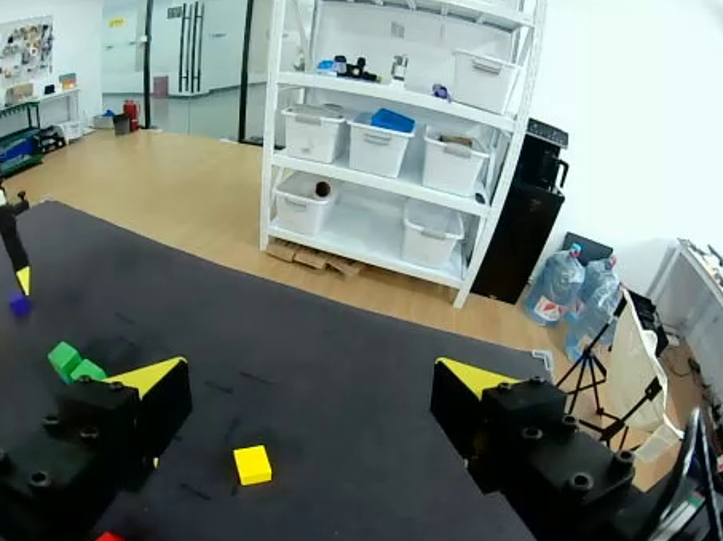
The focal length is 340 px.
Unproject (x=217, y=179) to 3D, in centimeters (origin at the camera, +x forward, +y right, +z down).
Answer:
(253.8, -118.1, -74.9)

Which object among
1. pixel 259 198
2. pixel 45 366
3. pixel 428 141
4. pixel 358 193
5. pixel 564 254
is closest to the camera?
pixel 45 366

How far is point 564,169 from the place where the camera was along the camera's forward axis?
1530mm

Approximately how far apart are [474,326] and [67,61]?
16.825ft

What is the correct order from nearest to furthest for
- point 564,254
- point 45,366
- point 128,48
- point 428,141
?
point 45,366
point 428,141
point 564,254
point 128,48

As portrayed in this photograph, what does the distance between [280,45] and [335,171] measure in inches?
25.96

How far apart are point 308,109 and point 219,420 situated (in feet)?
5.02

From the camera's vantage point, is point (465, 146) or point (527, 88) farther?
point (465, 146)

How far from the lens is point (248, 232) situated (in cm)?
200.3

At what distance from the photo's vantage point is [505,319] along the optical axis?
1744mm

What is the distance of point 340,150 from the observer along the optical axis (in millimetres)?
1573

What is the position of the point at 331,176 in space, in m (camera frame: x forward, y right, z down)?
(1.548, -0.140, -0.445)

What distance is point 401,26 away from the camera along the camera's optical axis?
146.6 centimetres

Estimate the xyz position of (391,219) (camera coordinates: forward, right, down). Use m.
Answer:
(2.070, 0.190, -0.314)

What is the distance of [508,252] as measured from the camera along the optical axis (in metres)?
1.71

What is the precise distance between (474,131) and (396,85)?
0.57 metres

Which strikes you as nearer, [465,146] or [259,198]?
[465,146]

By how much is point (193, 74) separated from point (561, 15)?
3.65 meters

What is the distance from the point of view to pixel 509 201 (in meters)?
1.57

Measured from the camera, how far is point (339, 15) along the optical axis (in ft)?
4.87

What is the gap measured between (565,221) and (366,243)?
1348 mm

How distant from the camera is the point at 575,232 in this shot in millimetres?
1937
